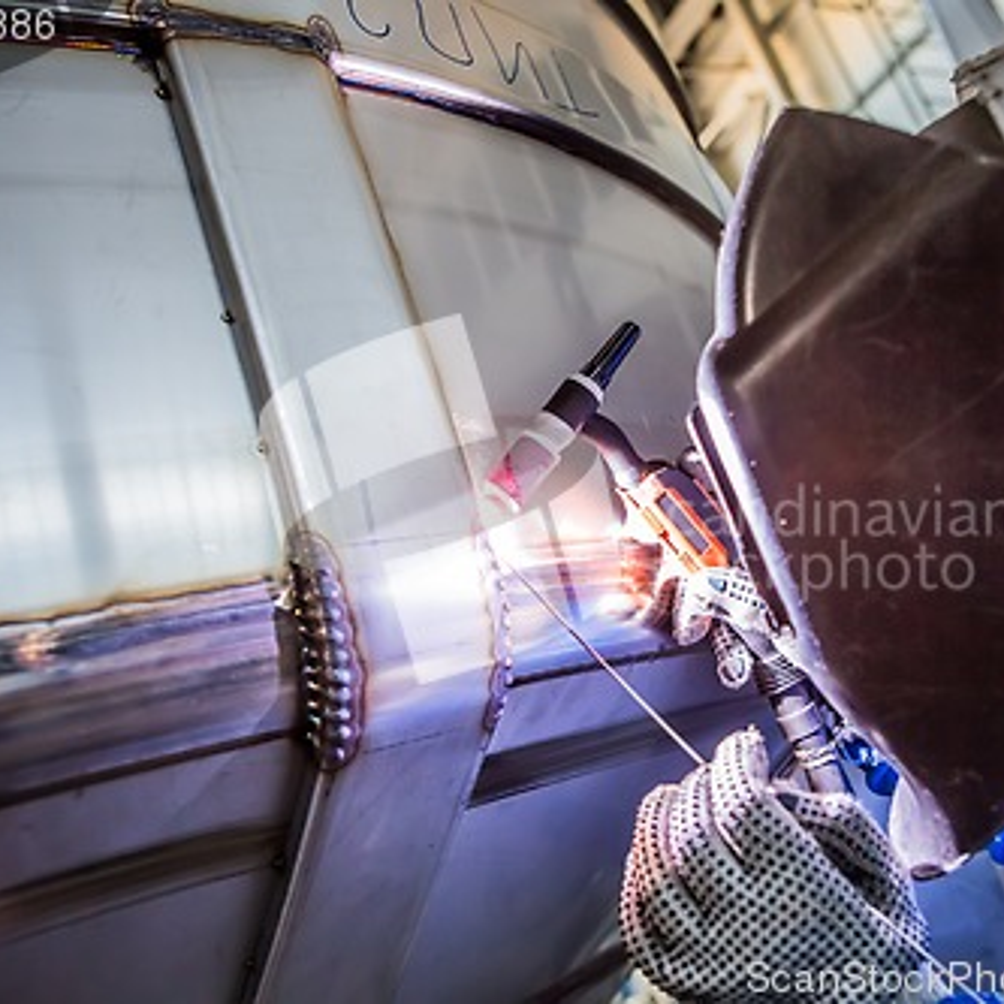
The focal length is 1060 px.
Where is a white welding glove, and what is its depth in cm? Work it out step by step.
Position in the image: (767, 890)
Edge pixels: (634, 839), (921, 951)
Span in the image = √((921 - 634)² + (951 - 839)²) = 308 px
Physical span ≈ 12.2 cm
Depth = focal length × physical span / span in the image = 1060 × 12.2 / 308 = 42.0 cm
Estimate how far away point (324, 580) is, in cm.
42.2
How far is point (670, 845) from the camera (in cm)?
43.7
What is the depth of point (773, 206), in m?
0.33
